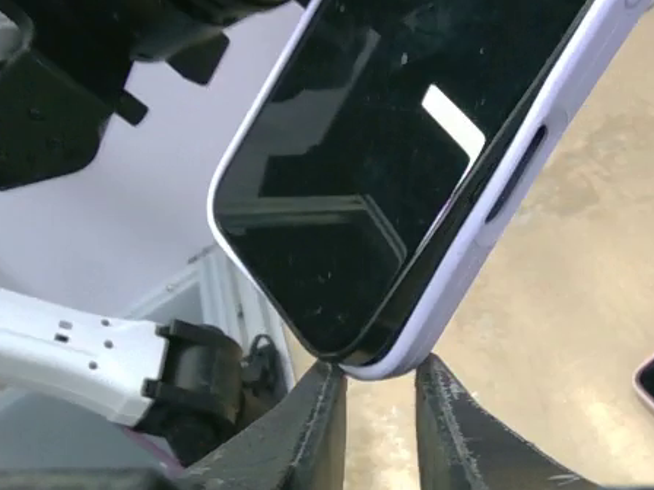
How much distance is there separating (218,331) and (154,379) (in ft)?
0.228

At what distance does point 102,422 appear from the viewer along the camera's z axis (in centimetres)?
69.9

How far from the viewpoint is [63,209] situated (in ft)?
2.339

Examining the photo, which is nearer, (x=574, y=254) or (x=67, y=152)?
(x=67, y=152)

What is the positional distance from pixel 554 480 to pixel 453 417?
0.026 meters

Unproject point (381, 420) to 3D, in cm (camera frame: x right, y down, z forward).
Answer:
(4.6, 14.6, 51.5)

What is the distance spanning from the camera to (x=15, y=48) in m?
0.239

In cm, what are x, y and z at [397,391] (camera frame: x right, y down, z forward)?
(6.0, 12.3, 52.2)

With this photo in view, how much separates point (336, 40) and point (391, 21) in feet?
0.052

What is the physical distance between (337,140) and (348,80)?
1.4cm

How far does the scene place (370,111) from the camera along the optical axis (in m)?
0.129

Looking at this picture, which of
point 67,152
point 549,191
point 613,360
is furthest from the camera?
point 549,191

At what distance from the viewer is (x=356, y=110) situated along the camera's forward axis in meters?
0.132

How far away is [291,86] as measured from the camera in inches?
5.92

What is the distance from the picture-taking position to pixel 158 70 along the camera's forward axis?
637 mm

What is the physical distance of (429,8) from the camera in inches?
4.95

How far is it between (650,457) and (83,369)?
0.376m

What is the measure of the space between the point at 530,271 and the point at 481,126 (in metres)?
0.439

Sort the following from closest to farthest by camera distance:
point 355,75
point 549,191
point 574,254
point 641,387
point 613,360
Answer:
1. point 355,75
2. point 641,387
3. point 613,360
4. point 574,254
5. point 549,191

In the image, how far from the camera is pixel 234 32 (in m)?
0.626

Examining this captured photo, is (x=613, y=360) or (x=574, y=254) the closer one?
(x=613, y=360)

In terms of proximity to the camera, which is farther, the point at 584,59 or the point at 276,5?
the point at 276,5

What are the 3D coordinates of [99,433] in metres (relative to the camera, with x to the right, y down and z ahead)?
(-0.241, 0.203, 0.688)
